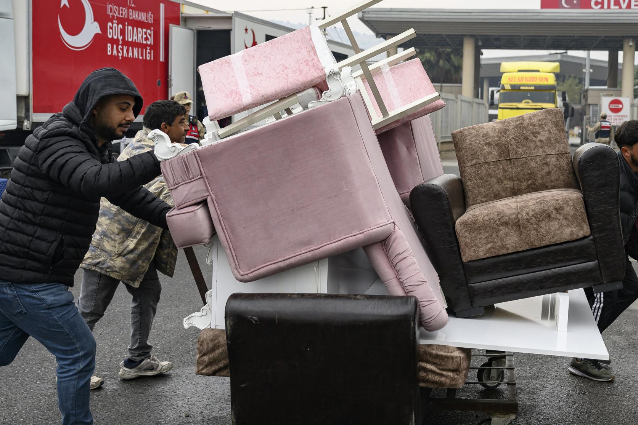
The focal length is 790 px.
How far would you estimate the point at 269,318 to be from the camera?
3218 millimetres

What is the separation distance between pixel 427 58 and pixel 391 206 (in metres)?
68.3

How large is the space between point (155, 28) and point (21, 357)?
9394 mm

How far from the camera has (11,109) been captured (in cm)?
1150

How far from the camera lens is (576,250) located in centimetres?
368

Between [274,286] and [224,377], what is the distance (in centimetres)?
92

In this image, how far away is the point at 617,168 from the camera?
11.8ft

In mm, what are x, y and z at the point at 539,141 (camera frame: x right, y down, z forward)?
(1204, -388, 4219)

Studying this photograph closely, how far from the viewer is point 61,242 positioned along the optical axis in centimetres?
343

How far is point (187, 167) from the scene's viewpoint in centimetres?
338

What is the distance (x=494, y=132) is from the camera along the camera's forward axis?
14.2 feet

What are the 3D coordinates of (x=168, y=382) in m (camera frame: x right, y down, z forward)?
(-0.85, 0.97, 4.78)

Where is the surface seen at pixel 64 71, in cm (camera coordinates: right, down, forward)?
(-372, -210, 1203)

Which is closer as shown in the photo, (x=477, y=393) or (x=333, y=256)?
(x=333, y=256)

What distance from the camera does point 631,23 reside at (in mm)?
37466

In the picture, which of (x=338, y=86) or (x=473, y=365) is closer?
(x=338, y=86)

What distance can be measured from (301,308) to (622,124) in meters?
2.25

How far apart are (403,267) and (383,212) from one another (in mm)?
250

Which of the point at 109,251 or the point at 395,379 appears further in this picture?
the point at 109,251

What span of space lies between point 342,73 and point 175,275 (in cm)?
513

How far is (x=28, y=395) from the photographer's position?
4.58 m
